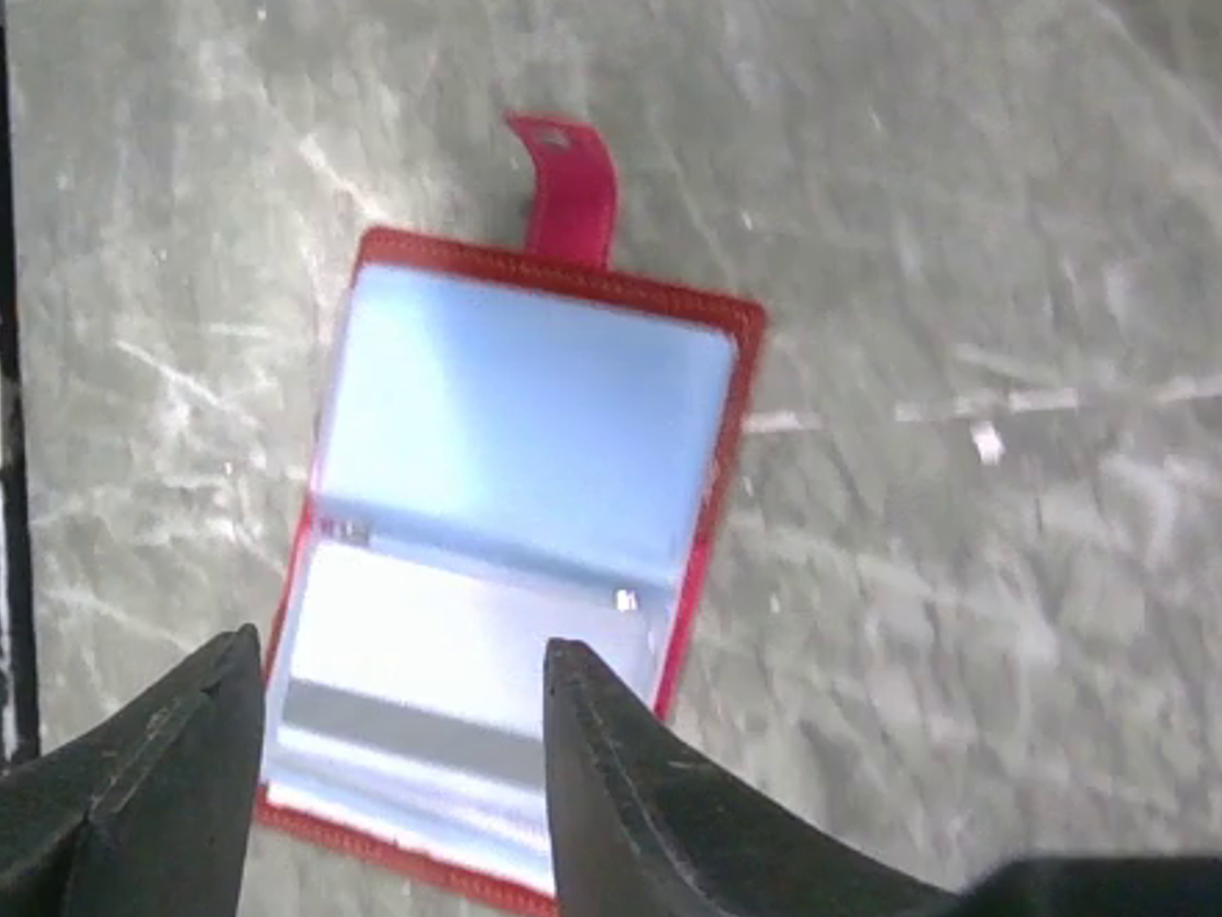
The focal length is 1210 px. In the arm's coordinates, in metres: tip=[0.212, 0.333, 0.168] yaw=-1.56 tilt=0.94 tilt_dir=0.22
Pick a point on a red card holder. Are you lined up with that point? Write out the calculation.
Red card holder: at (538, 375)
Going straight down, the gripper lands at: (599, 615)
Error right in the picture ~ -0.012 m
Error up in the picture ~ 0.058 m
Picture right, in the arm's axes = (cos(yaw), sin(yaw)) = (cos(-1.56), sin(-1.56)) = (0.011, -1.000)
Picture up, in the arm's axes = (-sin(yaw), cos(yaw)) = (1.000, 0.011)
Move = error right * picture right + error up * picture up = -0.012 * (0.011, -1.000) + 0.058 * (1.000, 0.011) = (0.058, 0.013) m
Target = tip + move = (0.212, 0.333) + (0.058, 0.013) = (0.270, 0.346) m
Length of the move = sqrt(0.058**2 + 0.013**2) = 0.059 m
Lined up (within 0.02 m)? 0.059 >= 0.02, so no
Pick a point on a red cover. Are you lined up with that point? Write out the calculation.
Red cover: at (572, 223)
Going straight down, the gripper lands at: (599, 615)
Error right in the picture ~ -0.005 m
Error up in the picture ~ 0.097 m
Picture right, in the arm's axes = (cos(yaw), sin(yaw)) = (cos(-1.56), sin(-1.56)) = (0.011, -1.000)
Picture up, in the arm's axes = (-sin(yaw), cos(yaw)) = (1.000, 0.011)
Move = error right * picture right + error up * picture up = -0.005 * (0.011, -1.000) + 0.097 * (1.000, 0.011) = (0.097, 0.006) m
Target = tip + move = (0.212, 0.333) + (0.097, 0.006) = (0.309, 0.339) m
Length of the move = sqrt(0.097**2 + 0.006**2) = 0.097 m
Lined up (within 0.02 m)? 0.097 >= 0.02, so no
